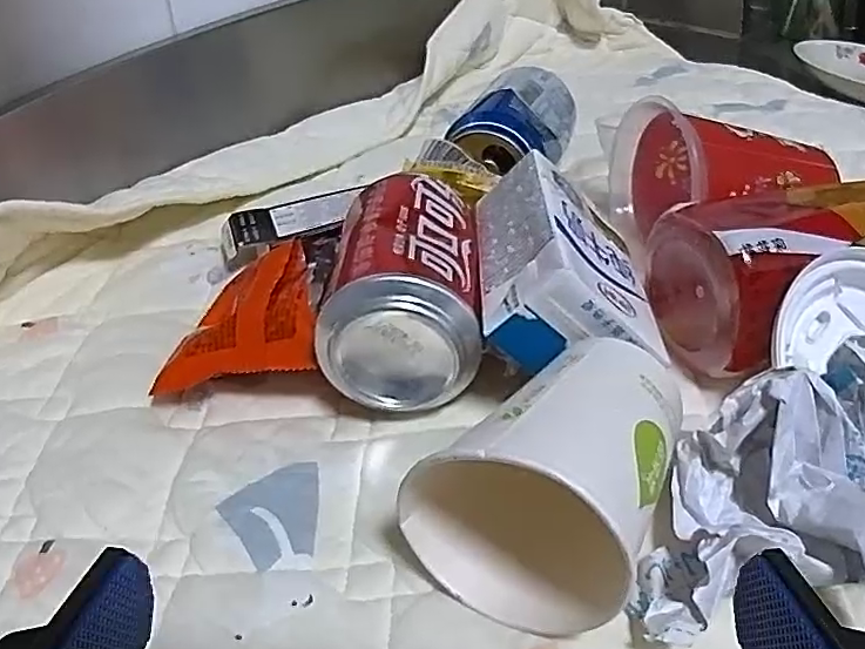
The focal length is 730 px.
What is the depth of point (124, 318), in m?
0.369
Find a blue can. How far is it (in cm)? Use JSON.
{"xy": [526, 115], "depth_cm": 40.6}
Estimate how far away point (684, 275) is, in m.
0.286
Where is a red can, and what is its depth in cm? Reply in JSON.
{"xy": [401, 328], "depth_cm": 26.2}
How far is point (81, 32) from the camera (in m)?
0.398
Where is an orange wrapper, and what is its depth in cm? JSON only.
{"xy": [258, 328], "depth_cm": 29.9}
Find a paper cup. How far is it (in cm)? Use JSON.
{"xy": [532, 518], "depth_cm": 19.9}
